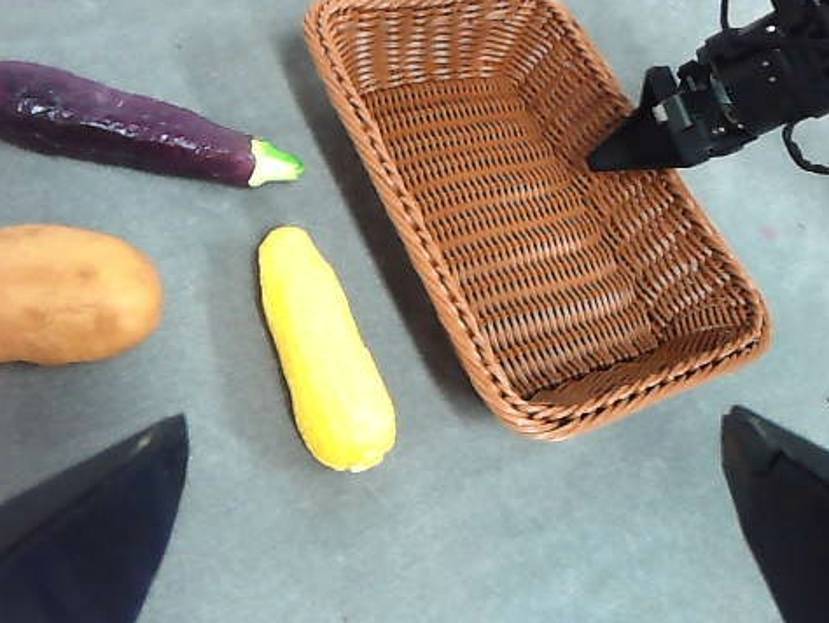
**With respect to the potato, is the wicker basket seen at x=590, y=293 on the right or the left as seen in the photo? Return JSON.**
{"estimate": "right"}

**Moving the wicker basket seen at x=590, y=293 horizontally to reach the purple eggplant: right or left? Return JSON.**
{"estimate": "left"}

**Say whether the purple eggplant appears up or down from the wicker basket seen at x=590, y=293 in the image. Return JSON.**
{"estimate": "up"}

